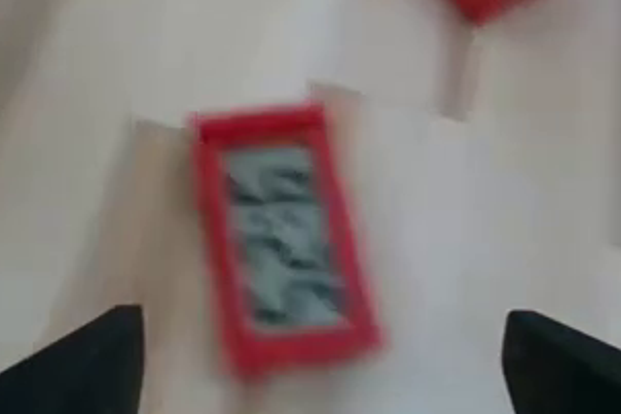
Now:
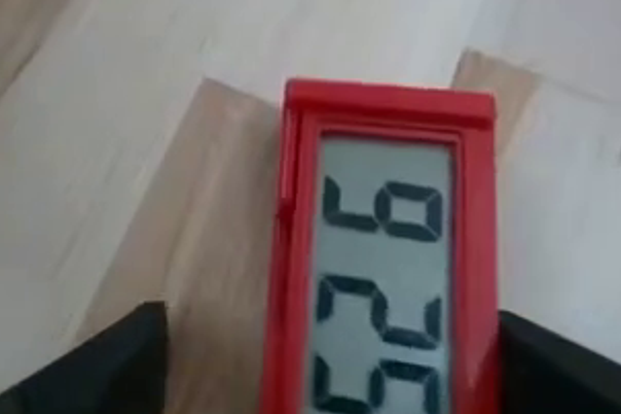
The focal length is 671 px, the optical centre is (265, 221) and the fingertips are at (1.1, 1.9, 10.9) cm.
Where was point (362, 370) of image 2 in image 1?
[277, 291]
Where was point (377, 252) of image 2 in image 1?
[272, 216]
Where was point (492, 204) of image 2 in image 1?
[340, 178]
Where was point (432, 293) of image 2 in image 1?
[314, 235]
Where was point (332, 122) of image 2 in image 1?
[226, 141]
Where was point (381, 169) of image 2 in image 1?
[264, 165]
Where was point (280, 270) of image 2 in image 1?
[210, 237]
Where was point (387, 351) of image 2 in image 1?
[292, 276]
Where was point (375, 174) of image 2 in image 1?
[261, 168]
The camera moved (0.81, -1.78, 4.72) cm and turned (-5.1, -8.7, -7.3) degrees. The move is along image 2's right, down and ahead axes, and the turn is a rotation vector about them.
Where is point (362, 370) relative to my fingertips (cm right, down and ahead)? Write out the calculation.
In image 1: (277, 291)
Lens distortion: small
Corrected for the turn = (277, 291) rotated by (5.1, 8.7, 7.3) degrees = (374, 239)
Parallax in y = 239 − 370 = -131 px
Pixels from centre = 239 − 221 = 18 px
Depth = (focal length × move down − pixels from centre × move ahead) ÷ parallax = (671 × (-1.78) − 18 × 4.72) ÷ (-131) = (-1194.38 − 84.96) ÷ (-131) = -1279.34 ÷ (-131) = 9.8 cm
Right of the camera = (x − centre x) × depth ÷ focal length = (362 − 265) × 9.8 ÷ 671 = 1.4 cm
Down from the camera = (y − centre y) × depth ÷ focal length = (370 − 221) × 9.8 ÷ 671 = 2.2 cm
Offset = (right, down, depth) − fingertips = (1.4, 2.2, 9.8) − (1.1, 1.9, 10.9) = (0.3, 0.3, -1.1) cm
Is that point where the fingertips would close? yes
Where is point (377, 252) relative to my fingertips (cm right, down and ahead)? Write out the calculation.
In image 1: (272, 216)
Lens distortion: small
Corrected for the turn = (272, 216) rotated by (5.1, 8.7, 7.3) degrees = (379, 163)
Parallax in y = 163 − 252 = -89 px
Pixels from centre = 163 − 221 = -58 px
Depth = (focal length × move down − pixels from centre × move ahead) ÷ parallax = (671 × (-1.78) − (-58) × 4.72) ÷ (-89) = (-1194.38 − (-273.76)) ÷ (-89) = -920.62 ÷ (-89) = 10.3 cm
Right of the camera = (x − centre x) × depth ÷ focal length = (377 − 265) × 10.3 ÷ 671 = 1.7 cm
Down from the camera = (y − centre y) × depth ÷ focal length = (252 − 221) × 10.3 ÷ 671 = 0.5 cm
Offset = (right, down, depth) − fingertips = (1.7, 0.5, 10.3) − (1.1, 1.9, 10.9) = (0.6, -1.4, -0.6) cm
Is that point where the fingertips would close? maybe
